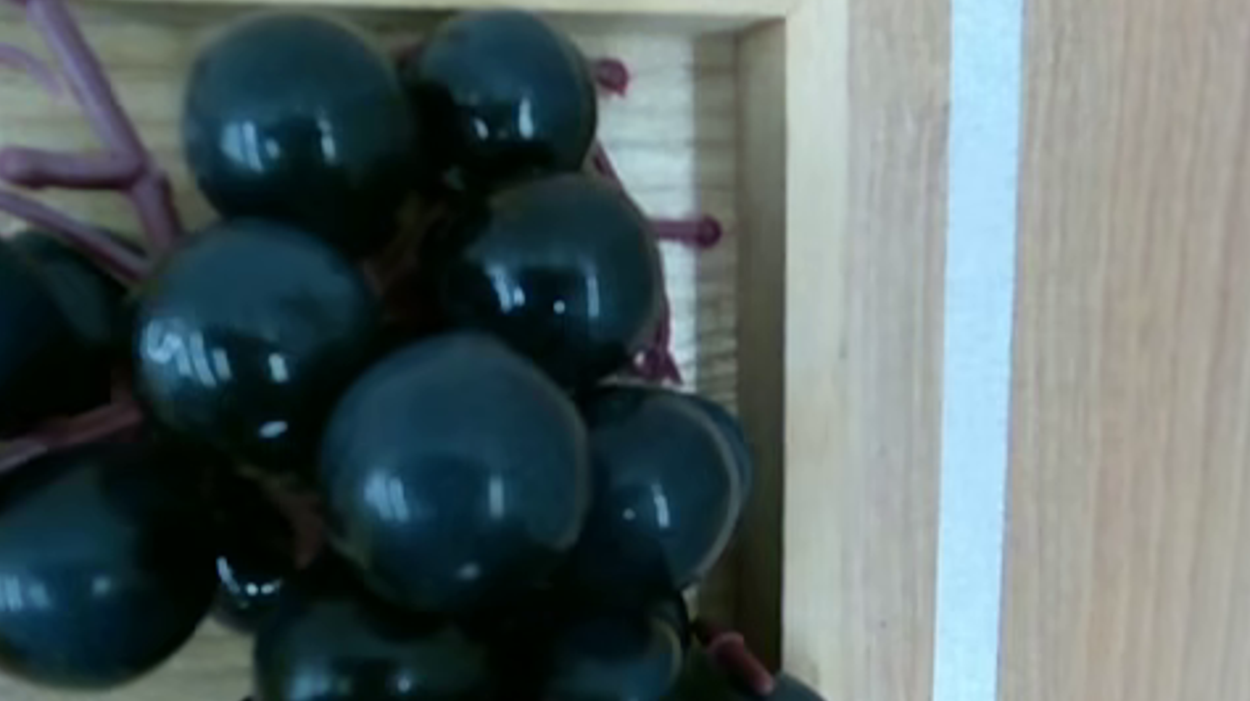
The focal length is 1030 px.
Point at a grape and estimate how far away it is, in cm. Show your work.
Position in the image: (420, 441)
Edges: (331, 514), (584, 430)
Size in the image = sqrt((584 - 331)**2 + (514 - 430)**2) = 267 px
Physical size ~ 2.0 cm
Distance from the camera = focal length * physical size / size in the image = 1030 * 2.0 / 267 = 7.7 cm
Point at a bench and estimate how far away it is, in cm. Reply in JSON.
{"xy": [1211, 430], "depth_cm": 17.1}
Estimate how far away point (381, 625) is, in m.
0.083
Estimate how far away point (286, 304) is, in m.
0.078
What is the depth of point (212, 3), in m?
0.098
